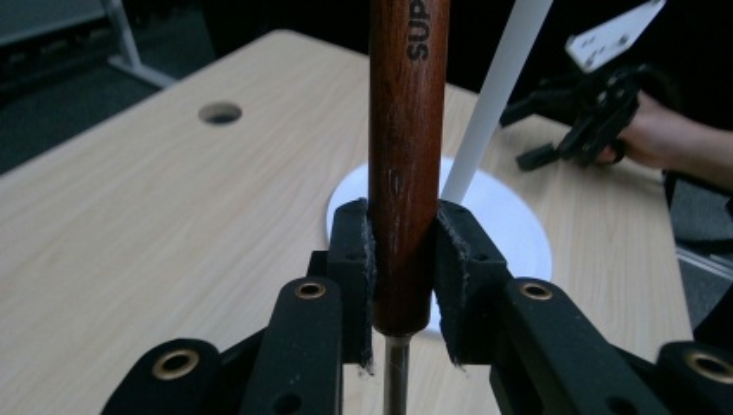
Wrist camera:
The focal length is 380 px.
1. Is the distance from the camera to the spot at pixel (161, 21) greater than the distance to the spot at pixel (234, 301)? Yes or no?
yes
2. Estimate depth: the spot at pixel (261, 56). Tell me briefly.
555 mm.
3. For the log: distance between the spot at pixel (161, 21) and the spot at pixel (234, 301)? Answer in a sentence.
It comes to 2371 mm.
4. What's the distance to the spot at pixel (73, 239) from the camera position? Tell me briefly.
Roughly 296 mm.
